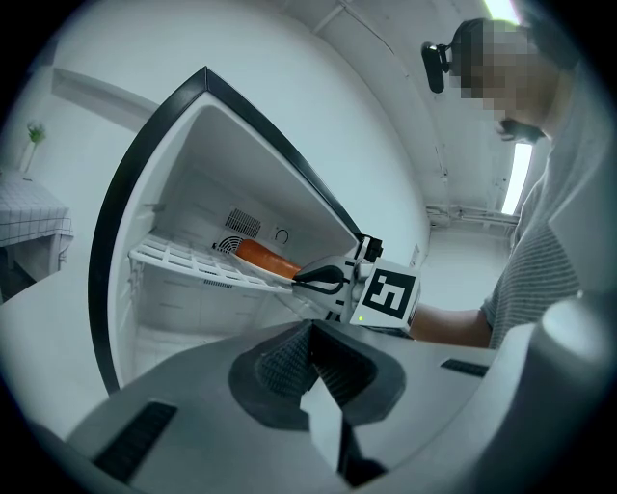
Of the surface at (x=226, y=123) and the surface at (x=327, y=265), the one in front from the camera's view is the surface at (x=226, y=123).
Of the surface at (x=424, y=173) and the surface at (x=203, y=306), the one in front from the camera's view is the surface at (x=203, y=306).
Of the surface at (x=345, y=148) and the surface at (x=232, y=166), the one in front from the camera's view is the surface at (x=232, y=166).
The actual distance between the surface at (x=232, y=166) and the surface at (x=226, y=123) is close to 0.090 m.
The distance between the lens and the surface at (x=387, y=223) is 1.646 m.
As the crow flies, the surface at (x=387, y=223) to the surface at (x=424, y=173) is 1.726 m.
